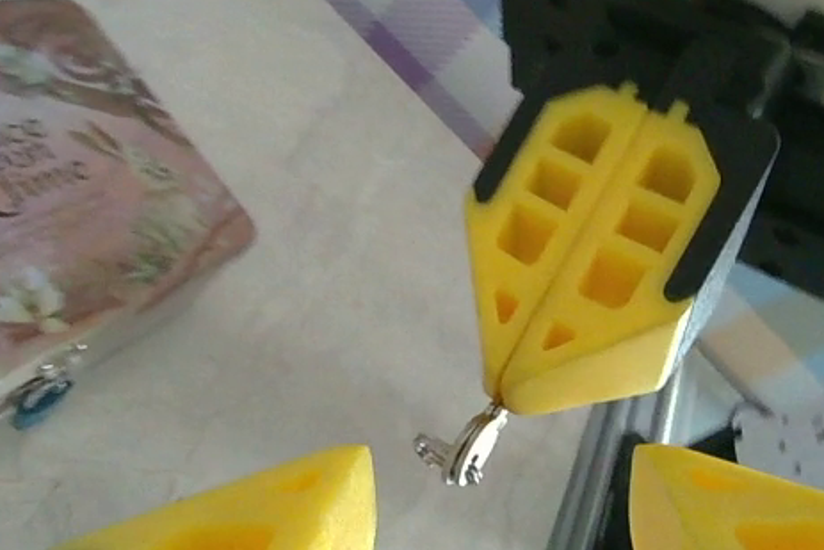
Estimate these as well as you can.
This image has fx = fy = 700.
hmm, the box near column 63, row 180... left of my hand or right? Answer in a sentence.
Aligning the TCP with the box near column 63, row 180 requires a shift to the left.
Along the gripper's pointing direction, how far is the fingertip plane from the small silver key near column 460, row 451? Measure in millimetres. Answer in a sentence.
Projected onto the approach axis, the distance from the fingertips to the small silver key near column 460, row 451 comes to 33 mm.
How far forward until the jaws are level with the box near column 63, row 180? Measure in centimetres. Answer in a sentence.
Ignoring sideways offset, the box near column 63, row 180 is ahead of the fingertips along the gripper's pointing direction by 23.8 cm.
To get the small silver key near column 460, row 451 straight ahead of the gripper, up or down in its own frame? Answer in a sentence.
To aim directly at the small silver key near column 460, row 451, the end effector must shift, in its own frame, down.
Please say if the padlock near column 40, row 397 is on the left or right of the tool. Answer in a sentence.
Relative to the gripper, the padlock near column 40, row 397 is on the left.
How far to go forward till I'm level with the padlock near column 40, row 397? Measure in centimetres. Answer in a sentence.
The fingertips would come level with the padlock near column 40, row 397 after a forward move of 17.7 cm.
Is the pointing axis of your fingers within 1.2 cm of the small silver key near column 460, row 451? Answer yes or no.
No.
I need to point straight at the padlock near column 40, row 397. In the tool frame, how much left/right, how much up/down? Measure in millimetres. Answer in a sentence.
Aligning the claw with the padlock near column 40, row 397 in the end effector's frame takes 207 mm left and 138 mm down.
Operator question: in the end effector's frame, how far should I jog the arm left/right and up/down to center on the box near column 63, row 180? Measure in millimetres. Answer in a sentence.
In the gripper frame, pointing the fingers straight at the box near column 63, row 180 calls for a shift of 208 mm left and 57 mm down.
